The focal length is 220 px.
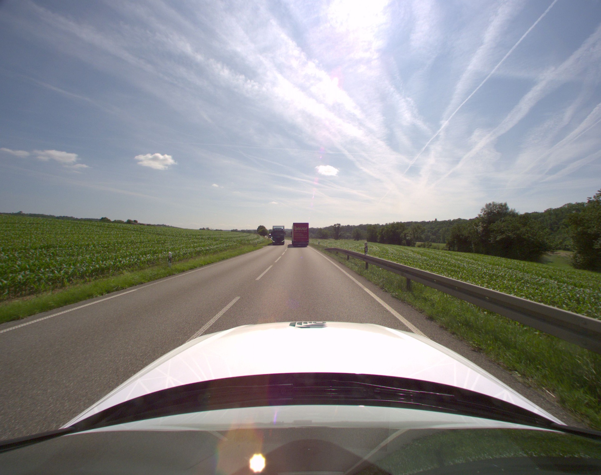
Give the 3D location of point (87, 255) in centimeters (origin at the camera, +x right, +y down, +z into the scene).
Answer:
(-1475, 131, 1527)

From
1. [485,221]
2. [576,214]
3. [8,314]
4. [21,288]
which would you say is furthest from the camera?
[485,221]

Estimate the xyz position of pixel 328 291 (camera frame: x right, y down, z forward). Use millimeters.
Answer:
(673, 1526, 6283)

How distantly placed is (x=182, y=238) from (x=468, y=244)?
76.2 m

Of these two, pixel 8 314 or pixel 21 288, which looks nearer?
pixel 8 314

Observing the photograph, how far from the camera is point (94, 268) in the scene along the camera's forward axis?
38.5 feet

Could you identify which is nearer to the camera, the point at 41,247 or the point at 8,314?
the point at 8,314

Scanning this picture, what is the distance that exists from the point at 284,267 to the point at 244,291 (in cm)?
502

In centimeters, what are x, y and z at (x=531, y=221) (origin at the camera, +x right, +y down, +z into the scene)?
(4468, -280, 4432)

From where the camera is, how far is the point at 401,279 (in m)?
6.40

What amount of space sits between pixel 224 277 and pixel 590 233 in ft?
145

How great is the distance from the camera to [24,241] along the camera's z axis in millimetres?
18362

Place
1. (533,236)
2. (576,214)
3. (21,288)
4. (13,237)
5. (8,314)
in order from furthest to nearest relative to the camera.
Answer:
1. (533,236)
2. (576,214)
3. (13,237)
4. (21,288)
5. (8,314)

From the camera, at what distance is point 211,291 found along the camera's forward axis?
6.57 m

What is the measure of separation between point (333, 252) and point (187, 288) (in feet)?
42.6

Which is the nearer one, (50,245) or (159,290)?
(159,290)

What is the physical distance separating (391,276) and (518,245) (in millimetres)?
53018

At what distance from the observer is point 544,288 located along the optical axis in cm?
1240

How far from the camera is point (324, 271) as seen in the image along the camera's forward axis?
32.2 ft

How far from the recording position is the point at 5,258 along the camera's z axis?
12712mm

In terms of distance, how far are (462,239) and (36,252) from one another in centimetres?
8637

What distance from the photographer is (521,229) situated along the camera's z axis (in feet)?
137

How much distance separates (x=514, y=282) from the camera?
1384 centimetres
